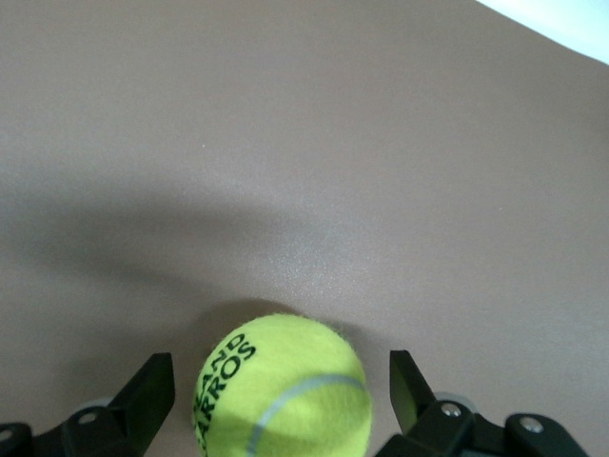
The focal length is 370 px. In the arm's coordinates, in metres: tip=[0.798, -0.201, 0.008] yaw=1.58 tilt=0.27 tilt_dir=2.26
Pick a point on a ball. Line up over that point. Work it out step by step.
Ball: at (282, 387)
Where the gripper would land: (282, 364)
Error right in the picture ≈ -0.007 m
Error up in the picture ≈ 0.006 m (measured in the arm's xy plane; from this camera angle, the point appears below the landing spot)
Picture right, in the arm's axes = (cos(yaw), sin(yaw)) = (cos(1.58), sin(1.58)) = (-0.009, 1.000)
Picture up, in the arm's axes = (-sin(yaw), cos(yaw)) = (-1.000, -0.009)
Move = error right × picture right + error up × picture up = -0.007 × (-0.009, 1.000) + 0.006 × (-1.000, -0.009) = (-0.006, -0.007) m
Target = tip + move = (0.798, -0.201) + (-0.006, -0.007) = (0.792, -0.208) m
Length of the move = √((-0.006)² + (-0.007)²) = 0.009 m
Lined up before moving (within 0.02 m)? 0.009 < 0.02, so yes
